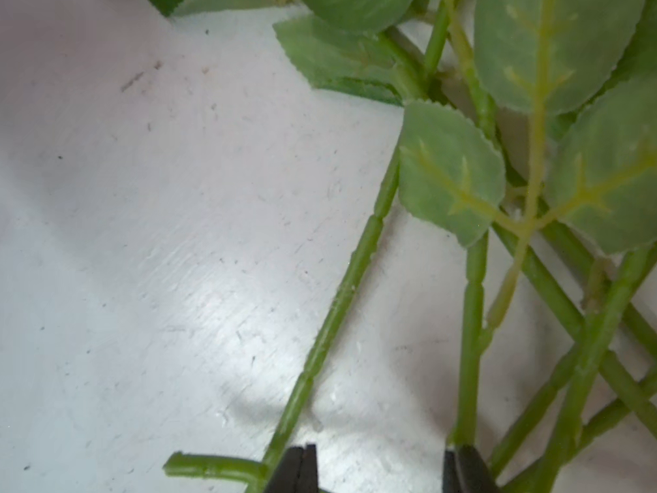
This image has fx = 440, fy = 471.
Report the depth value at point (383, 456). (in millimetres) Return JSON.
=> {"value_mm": 142}
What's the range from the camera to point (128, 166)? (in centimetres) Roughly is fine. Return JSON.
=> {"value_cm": 17}
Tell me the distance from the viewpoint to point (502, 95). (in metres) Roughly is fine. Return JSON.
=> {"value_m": 0.10}
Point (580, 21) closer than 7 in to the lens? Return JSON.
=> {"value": true}
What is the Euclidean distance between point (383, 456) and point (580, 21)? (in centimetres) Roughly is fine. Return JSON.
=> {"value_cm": 13}
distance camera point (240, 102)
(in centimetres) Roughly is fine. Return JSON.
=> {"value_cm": 15}
